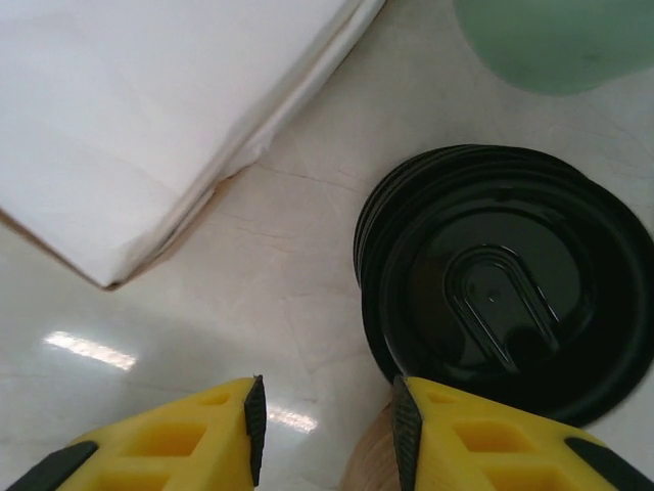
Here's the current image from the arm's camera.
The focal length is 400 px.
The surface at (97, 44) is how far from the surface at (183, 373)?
15.2 cm.
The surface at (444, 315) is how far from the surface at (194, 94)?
11.3 cm.
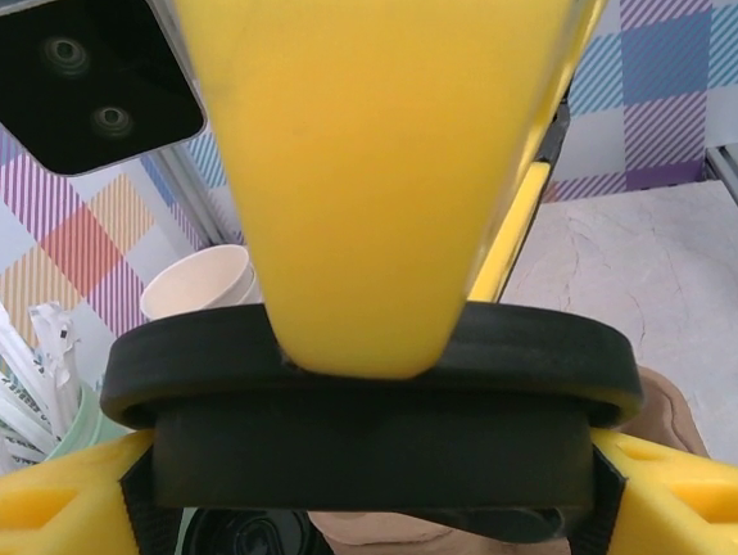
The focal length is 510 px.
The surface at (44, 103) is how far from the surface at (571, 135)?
63.9 cm.
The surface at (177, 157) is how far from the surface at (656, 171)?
68.1 cm.
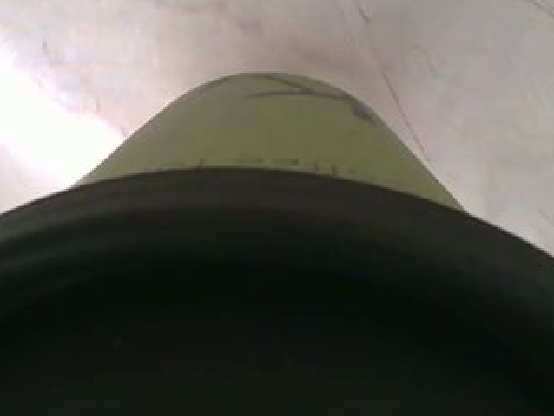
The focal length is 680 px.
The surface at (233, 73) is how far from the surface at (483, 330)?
14.4 cm.
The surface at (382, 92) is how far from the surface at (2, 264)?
15.2 cm.
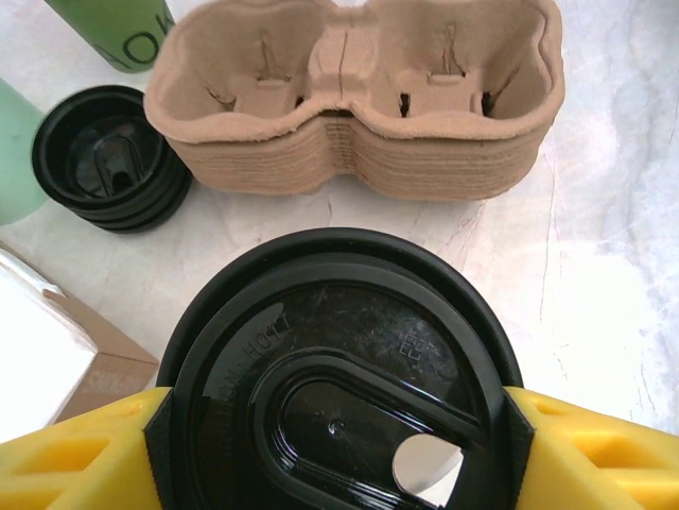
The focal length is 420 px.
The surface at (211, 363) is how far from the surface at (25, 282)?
20.7 cm.
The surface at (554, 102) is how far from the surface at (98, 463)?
20.2 cm.
